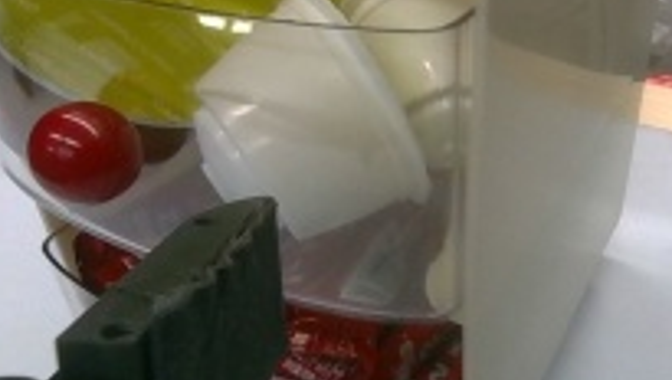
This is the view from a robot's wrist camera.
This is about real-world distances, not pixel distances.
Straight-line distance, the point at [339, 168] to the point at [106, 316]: fifty-nine millimetres.
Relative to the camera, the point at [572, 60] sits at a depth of one hundred forty-five millimetres.
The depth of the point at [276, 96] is one hundred twenty-five millimetres.
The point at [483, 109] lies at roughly one hundred six millimetres from the camera.
